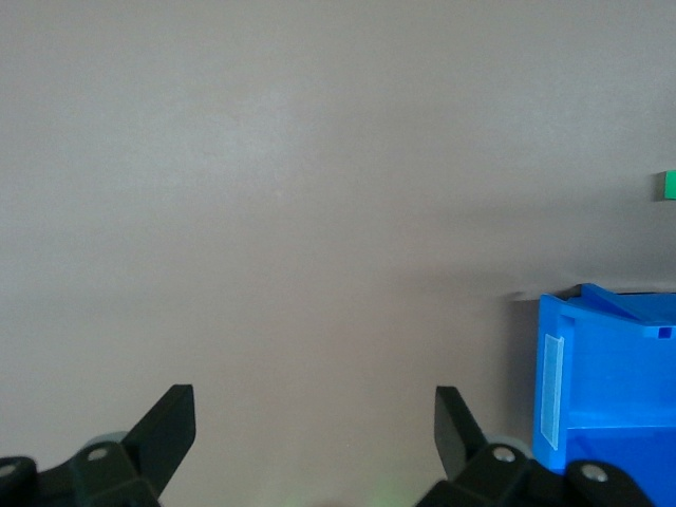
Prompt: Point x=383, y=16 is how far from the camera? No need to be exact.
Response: Roughly 502mm

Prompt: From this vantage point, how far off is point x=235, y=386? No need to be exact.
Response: Roughly 621mm

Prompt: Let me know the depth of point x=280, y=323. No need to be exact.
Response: Roughly 595mm

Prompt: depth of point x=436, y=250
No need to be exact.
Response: Roughly 558mm

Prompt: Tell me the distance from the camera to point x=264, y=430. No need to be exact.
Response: Roughly 633mm

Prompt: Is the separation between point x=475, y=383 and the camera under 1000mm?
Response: Yes

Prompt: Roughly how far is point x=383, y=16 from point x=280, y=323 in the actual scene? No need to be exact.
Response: Roughly 429mm

